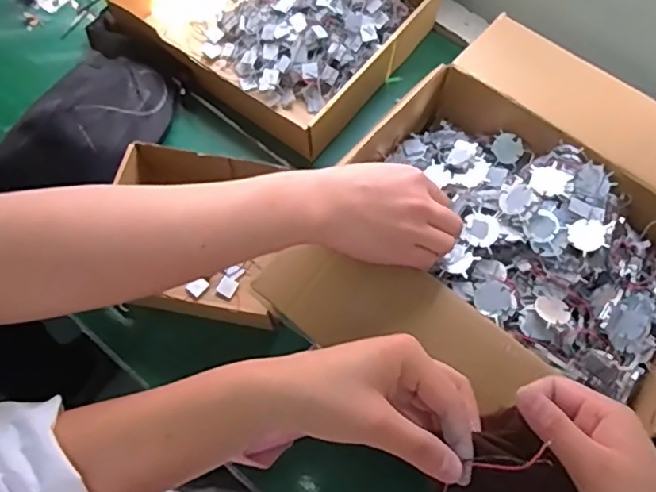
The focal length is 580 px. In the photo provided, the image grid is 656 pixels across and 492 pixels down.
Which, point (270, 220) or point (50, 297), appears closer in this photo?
point (50, 297)

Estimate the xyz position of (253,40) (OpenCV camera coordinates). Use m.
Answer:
(-0.102, -0.284, 0.793)

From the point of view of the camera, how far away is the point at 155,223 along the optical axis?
0.379 metres

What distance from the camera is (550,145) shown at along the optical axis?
610 millimetres

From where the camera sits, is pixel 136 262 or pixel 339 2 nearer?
pixel 136 262

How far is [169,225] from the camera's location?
384 millimetres

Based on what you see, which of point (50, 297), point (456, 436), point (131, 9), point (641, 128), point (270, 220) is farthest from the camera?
point (131, 9)

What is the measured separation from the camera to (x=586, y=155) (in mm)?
583

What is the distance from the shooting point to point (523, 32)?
0.662m

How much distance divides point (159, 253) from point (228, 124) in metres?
0.463

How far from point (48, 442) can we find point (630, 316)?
19.82 inches

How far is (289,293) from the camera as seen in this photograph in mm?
522

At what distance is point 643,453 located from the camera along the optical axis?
29.5 cm

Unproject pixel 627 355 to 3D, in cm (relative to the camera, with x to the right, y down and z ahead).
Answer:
(28.7, 10.4, 54.4)

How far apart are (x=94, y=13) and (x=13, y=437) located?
0.703 metres

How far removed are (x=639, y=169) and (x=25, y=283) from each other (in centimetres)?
58.3

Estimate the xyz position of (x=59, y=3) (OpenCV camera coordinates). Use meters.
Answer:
(-0.394, -0.358, 0.858)

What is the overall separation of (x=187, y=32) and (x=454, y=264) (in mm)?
555

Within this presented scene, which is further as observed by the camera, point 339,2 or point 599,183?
point 339,2

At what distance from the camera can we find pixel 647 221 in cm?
57.4

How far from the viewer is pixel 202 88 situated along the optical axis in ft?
2.503

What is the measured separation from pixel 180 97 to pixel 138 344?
13.07 inches

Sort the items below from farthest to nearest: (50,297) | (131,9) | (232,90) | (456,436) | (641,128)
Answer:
(131,9) > (232,90) > (641,128) > (50,297) > (456,436)
